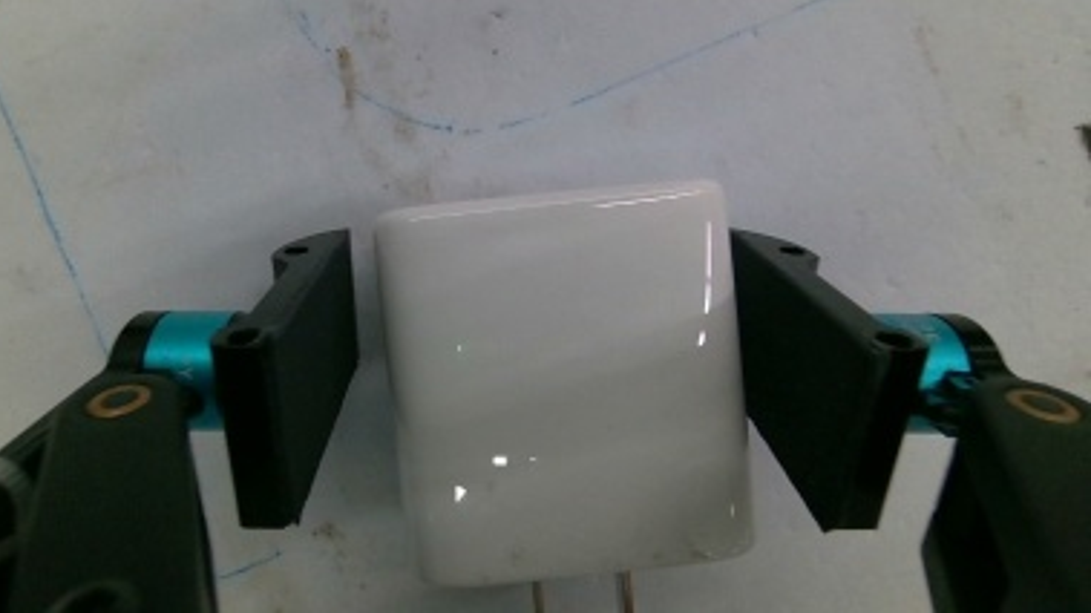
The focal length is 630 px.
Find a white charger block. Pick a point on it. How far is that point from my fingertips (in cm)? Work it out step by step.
Where the fingertips would meet: at (534, 309), depth ≈ 11.4 cm
White charger block: at (559, 292), depth ≈ 8.0 cm
Ahead = object depth − fingertip depth = 8.0 − 11.4 = -3.4 cm
Right of the fingertips ≈ 0.0 cm
Down from the fingertips ≈ -0.4 cm
Distance = √(ahead² + right² + down²) = √((-3.4)² + 0.0² + (-0.4)²) = 3.4 cm
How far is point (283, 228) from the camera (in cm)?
10.5
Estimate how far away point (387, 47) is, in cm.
10.5
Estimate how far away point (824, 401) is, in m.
0.07
